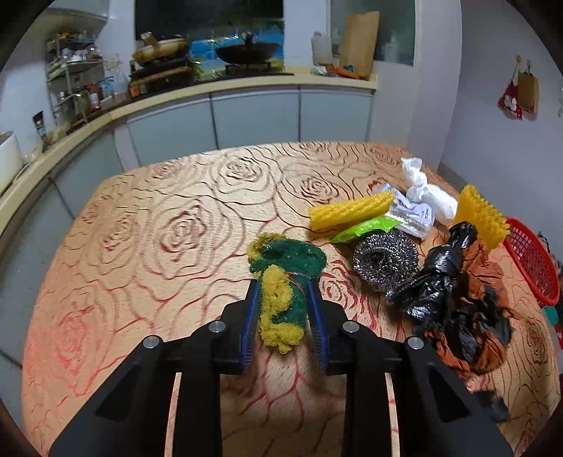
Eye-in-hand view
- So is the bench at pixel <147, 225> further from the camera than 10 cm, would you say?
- Yes
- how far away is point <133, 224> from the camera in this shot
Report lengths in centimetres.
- 22.9 cm
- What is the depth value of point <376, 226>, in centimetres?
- 16.1 cm
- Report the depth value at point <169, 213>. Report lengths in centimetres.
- 24.1 cm
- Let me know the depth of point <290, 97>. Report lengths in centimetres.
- 77.1 cm
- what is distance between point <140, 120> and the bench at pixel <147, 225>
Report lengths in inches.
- 28.7 in
